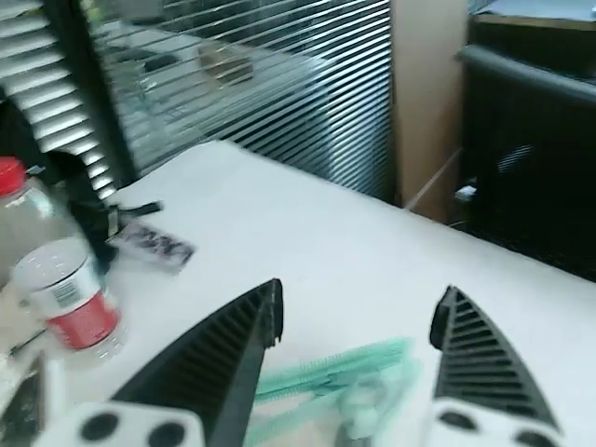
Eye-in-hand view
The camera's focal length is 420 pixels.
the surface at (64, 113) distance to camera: 629mm.
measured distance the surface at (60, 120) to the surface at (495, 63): 606mm.
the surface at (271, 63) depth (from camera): 904mm.
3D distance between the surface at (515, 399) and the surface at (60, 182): 521mm.
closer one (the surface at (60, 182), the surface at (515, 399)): The surface at (515, 399).
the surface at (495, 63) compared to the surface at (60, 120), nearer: The surface at (495, 63).
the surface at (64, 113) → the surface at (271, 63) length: 435mm.
